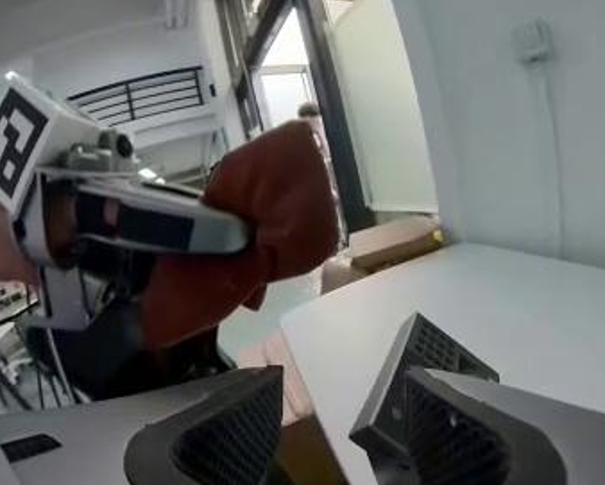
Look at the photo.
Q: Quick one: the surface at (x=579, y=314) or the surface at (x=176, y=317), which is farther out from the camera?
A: The surface at (x=579, y=314) is deeper.
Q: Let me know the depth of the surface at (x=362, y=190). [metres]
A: I'd estimate 1.735 m.
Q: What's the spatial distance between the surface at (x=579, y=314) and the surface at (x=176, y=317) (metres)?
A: Somewhere around 0.528 m.
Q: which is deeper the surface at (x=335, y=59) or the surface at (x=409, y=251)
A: the surface at (x=335, y=59)
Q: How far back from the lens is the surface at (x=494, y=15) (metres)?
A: I'd say 0.429 m.
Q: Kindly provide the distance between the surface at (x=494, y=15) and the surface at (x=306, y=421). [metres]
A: Best guess: 1.101 m.
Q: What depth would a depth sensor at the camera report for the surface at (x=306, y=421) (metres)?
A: Close to 0.605 m.
